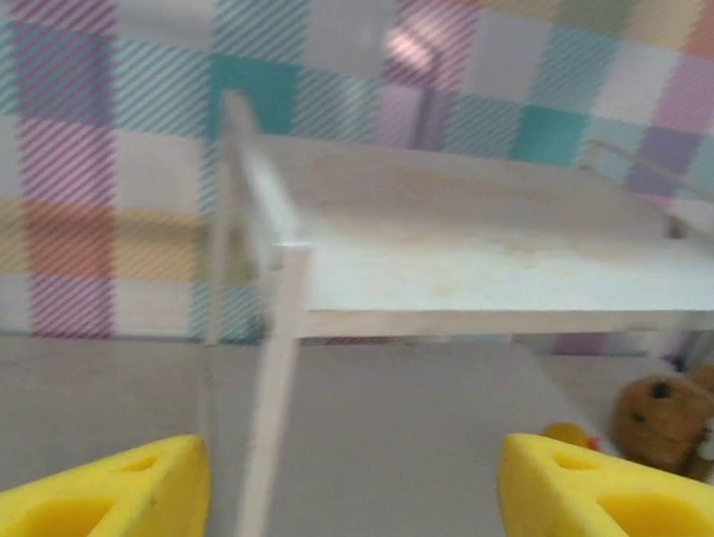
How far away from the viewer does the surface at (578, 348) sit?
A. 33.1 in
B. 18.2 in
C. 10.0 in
A
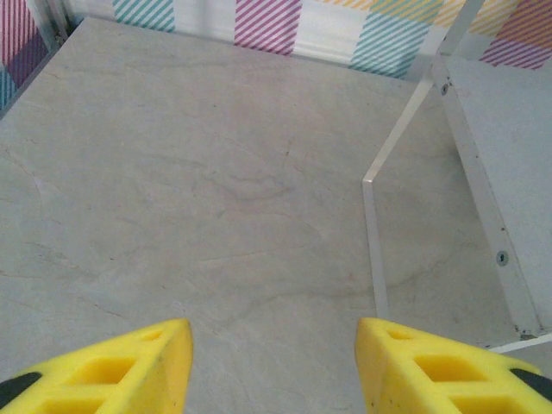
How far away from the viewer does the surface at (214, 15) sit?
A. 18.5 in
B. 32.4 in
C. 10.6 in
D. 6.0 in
A
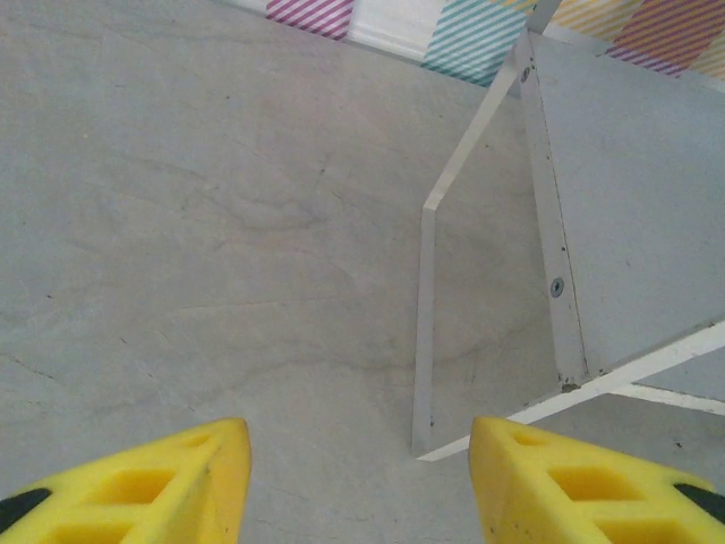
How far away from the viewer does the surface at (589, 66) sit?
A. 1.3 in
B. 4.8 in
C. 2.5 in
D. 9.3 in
D
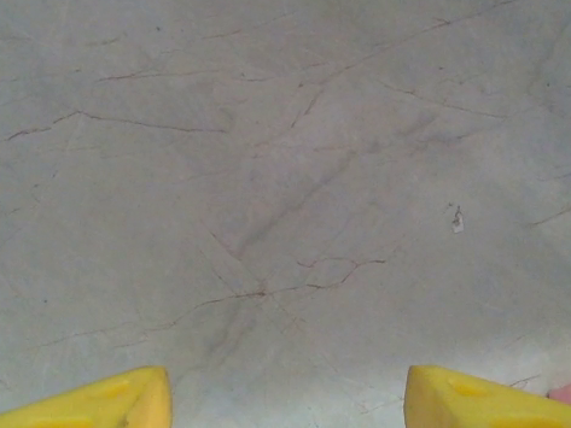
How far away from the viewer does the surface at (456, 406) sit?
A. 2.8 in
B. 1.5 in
A
